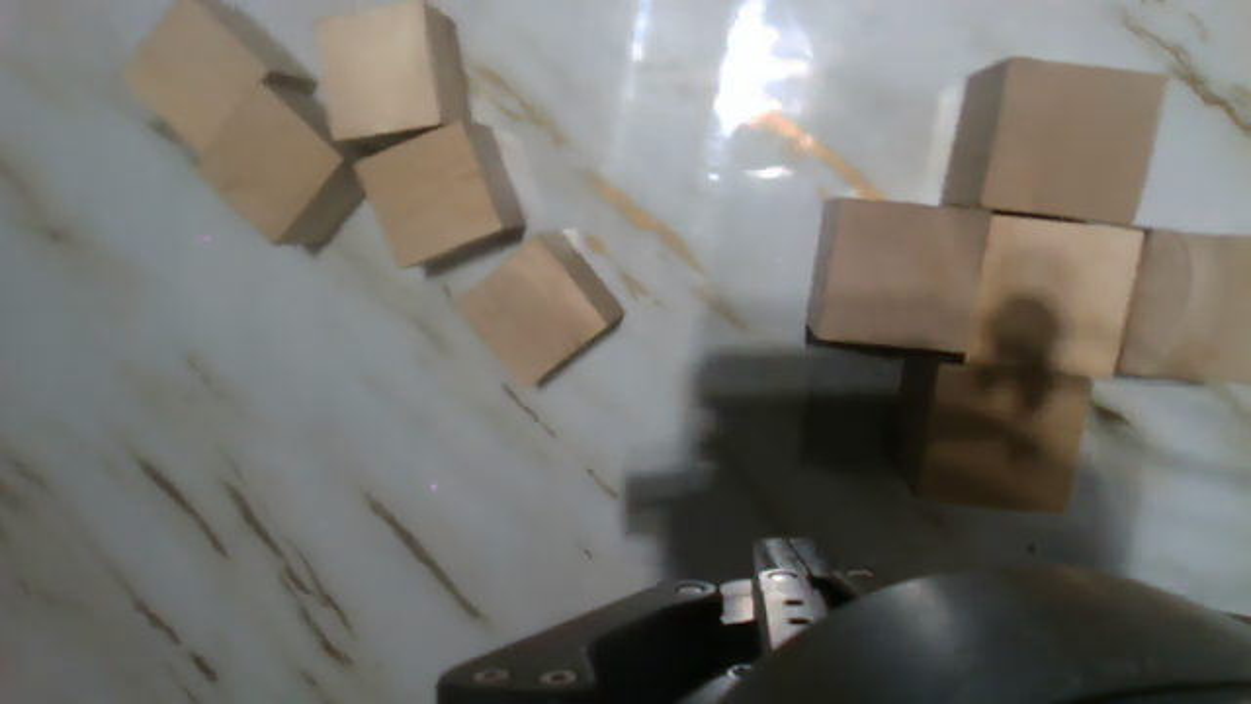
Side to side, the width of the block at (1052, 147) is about seven centimetres.
